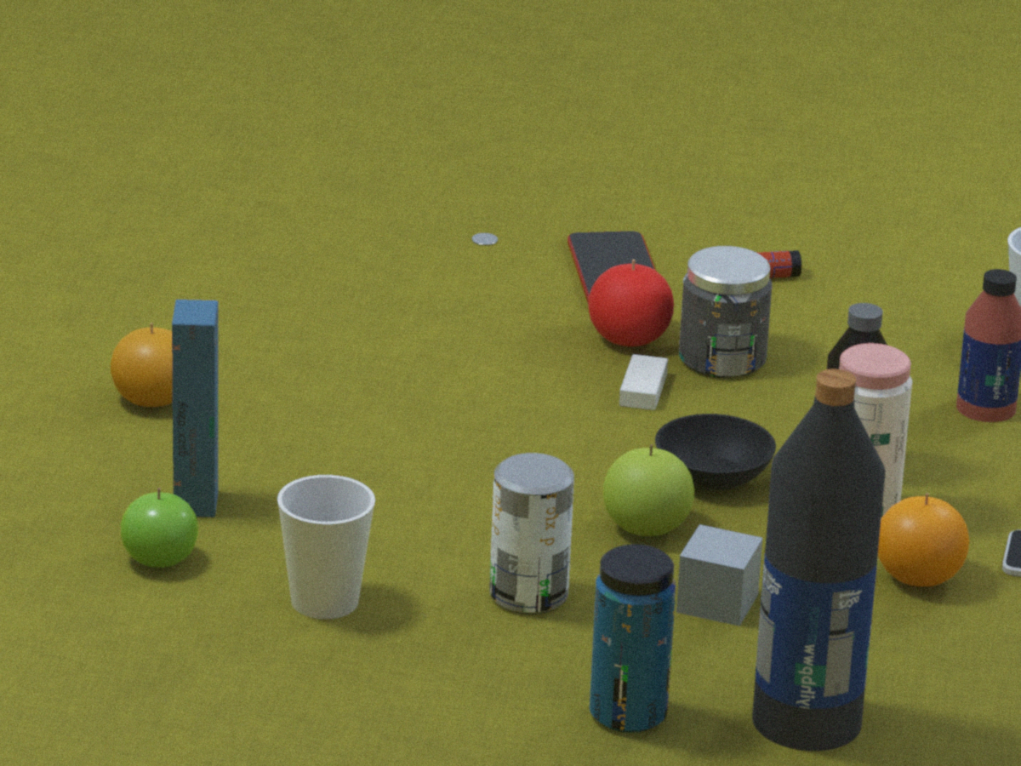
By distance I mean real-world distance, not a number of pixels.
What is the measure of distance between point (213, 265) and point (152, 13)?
639 millimetres

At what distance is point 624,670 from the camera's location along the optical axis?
9.775ft

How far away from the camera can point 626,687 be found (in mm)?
2986

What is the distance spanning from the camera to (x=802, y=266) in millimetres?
3759

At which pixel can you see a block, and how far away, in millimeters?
(643,382), 3495 millimeters

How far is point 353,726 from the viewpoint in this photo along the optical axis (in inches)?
118.39

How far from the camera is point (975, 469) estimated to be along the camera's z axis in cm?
341.0

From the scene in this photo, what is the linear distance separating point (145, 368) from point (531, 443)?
354mm

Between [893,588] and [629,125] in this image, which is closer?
[893,588]

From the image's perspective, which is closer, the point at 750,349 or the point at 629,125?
the point at 750,349

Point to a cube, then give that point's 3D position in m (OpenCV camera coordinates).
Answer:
(719, 574), at (0.173, 0.159, 3.145)

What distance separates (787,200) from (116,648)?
1.080 m

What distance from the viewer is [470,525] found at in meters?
3.290

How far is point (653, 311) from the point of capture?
355.4 centimetres

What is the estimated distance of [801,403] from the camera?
11.511 feet

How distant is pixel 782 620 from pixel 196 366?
580 millimetres

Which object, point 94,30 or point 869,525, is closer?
point 869,525

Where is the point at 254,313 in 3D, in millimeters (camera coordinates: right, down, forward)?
(-245, -66, 3628)

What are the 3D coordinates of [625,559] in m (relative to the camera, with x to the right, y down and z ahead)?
(0.090, 0.138, 2.971)
